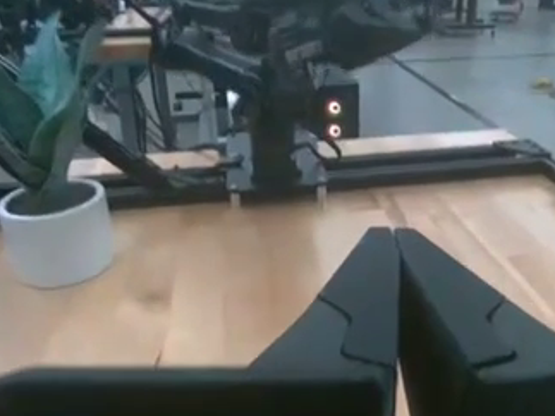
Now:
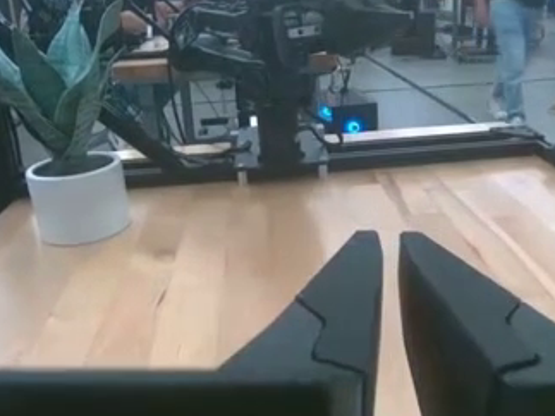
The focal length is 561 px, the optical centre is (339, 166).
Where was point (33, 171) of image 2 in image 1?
[6, 205]
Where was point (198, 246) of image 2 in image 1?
[192, 289]
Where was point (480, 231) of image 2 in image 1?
[493, 272]
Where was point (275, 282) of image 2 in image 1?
hidden
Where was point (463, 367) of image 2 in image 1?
on the gripper
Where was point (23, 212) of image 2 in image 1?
out of view
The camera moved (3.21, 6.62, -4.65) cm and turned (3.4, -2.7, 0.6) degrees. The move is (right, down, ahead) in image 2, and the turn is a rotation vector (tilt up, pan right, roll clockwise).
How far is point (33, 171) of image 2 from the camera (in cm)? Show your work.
In image 1: (6, 205)
Lens distortion: small
Corrected for the turn = (6, 205) rotated by (-3.4, 2.7, -0.6) degrees = (40, 240)
Disparity in y = 240 - 171 = 69 px
Pixels from centre = 240 - 166 = 74 px
Depth = (focal length · move down - pixels from centre · move ahead) / disparity = (561 · 6.62 - 74 · (-4.65)) / 69 = (3713.82 - (-344.1)) / 69 = 4057.92 / 69 = 58.8 cm
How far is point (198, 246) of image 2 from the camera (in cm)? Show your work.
In image 1: (192, 289)
Lens distortion: small
Corrected for the turn = (192, 289) rotated by (-3.4, 2.7, -0.6) degrees = (219, 324)
Disparity in y = 324 - 246 = 78 px
Pixels from centre = 324 - 166 = 158 px
Depth = (focal length · move down - pixels from centre · move ahead) / disparity = (561 · 6.62 - 158 · (-4.65)) / 78 = (3713.82 - (-734.7)) / 78 = 4448.52 / 78 = 57.0 cm
